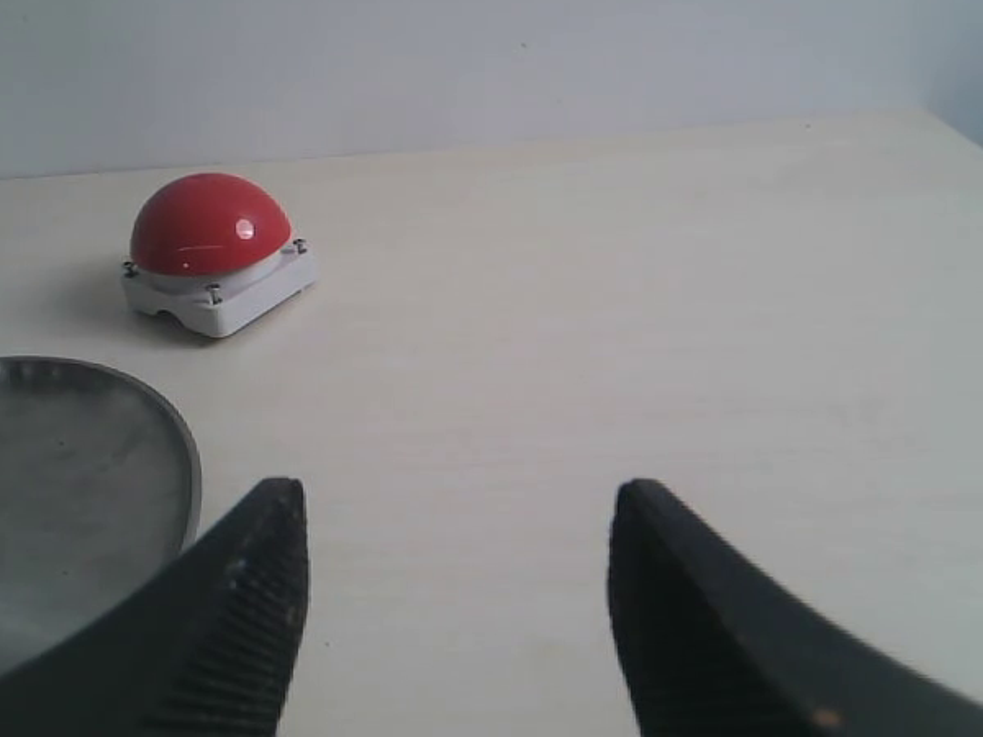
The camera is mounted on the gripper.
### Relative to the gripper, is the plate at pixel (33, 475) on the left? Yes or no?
yes

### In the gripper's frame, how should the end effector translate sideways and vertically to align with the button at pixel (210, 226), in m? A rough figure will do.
0.13 m to the left, 0.03 m down

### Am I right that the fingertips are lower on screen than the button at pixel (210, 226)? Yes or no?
yes

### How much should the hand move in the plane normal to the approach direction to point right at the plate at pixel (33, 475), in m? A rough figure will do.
0.19 m to the left, 0.12 m down

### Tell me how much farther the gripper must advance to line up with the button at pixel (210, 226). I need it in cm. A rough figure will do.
32 cm

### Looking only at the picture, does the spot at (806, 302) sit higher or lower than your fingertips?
higher

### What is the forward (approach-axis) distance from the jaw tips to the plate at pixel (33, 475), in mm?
220 mm

